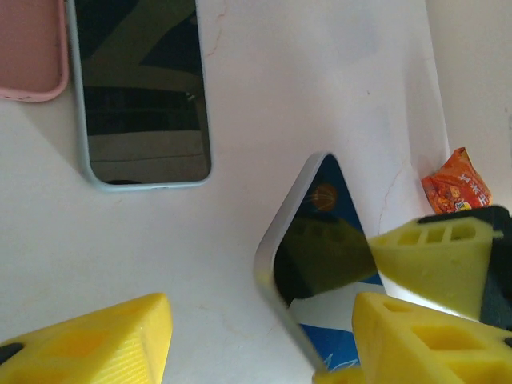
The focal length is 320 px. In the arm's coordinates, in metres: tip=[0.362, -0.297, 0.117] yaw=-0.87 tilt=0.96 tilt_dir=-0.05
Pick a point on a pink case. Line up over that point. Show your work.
Pink case: at (28, 48)
Going straight down, the gripper lands at: (131, 286)
Offset right in the picture ≈ -0.057 m
Offset up in the picture ≈ 0.109 m
Picture right, in the arm's axes = (cos(yaw), sin(yaw)) = (cos(-0.87), sin(-0.87)) = (0.645, -0.764)
Picture up, in the arm's axes = (-sin(yaw), cos(yaw)) = (0.764, 0.645)
Move = offset right × picture right + offset up × picture up = -0.057 × (0.645, -0.764) + 0.109 × (0.764, 0.645) = (0.047, 0.114) m
New position = tip + move = (0.362, -0.297) + (0.047, 0.114) = (0.409, -0.183) m
Distance to move = √(0.047² + 0.114²) = 0.123 m
Lined up before the move (within 0.02 m)? 0.123 ≥ 0.02, so no
